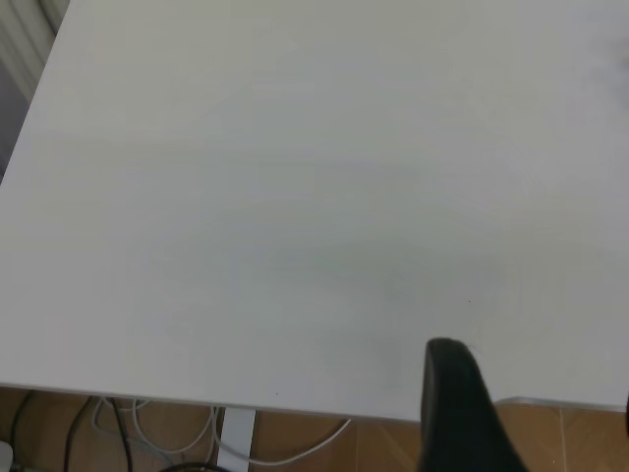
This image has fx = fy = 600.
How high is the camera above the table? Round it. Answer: 44 cm
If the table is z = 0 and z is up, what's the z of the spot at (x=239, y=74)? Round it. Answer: 0 cm
